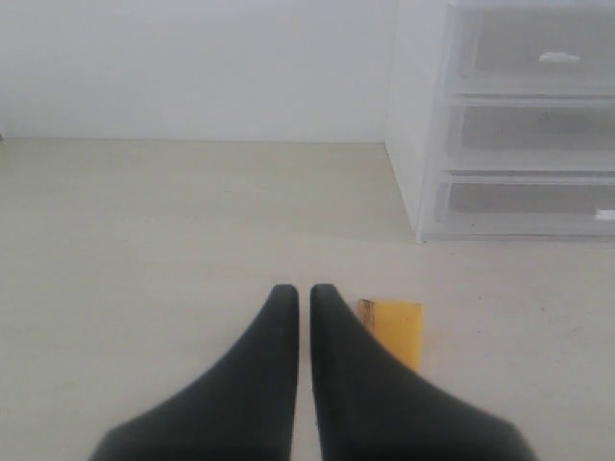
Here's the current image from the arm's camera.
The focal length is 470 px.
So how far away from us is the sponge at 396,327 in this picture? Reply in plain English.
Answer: Relative to the camera, the sponge at 396,327 sits at a depth of 33.6 centimetres.
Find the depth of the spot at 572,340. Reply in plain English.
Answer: The camera sees the spot at 572,340 at a depth of 36.7 centimetres.
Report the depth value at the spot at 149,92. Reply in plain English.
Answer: The depth of the spot at 149,92 is 65.5 centimetres.
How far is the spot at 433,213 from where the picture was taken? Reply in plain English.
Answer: The spot at 433,213 has a depth from the camera of 46.4 centimetres.
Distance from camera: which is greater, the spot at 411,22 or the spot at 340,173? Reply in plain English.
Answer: Seen from the camera, of the spot at 411,22 and the spot at 340,173 the further one is the spot at 340,173.
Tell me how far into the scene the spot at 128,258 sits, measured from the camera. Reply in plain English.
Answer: The range from the camera to the spot at 128,258 is 45.5 centimetres.
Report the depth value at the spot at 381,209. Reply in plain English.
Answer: Measured from the camera, the spot at 381,209 is 53.2 centimetres away.
